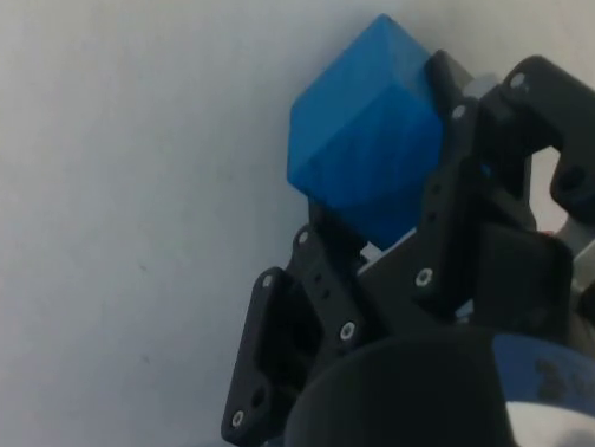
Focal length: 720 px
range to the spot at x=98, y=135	30.5 centimeters.
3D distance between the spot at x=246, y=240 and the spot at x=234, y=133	5.9 centimeters.
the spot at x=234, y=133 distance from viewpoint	30.1 centimeters.
